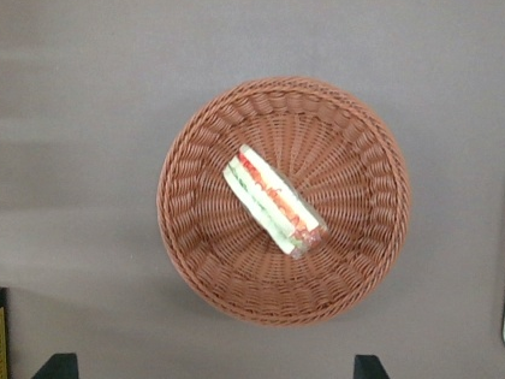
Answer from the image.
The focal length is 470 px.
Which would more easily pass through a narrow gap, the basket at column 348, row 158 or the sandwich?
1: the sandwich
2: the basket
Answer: 1
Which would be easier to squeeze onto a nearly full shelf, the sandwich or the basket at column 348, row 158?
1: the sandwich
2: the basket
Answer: 1
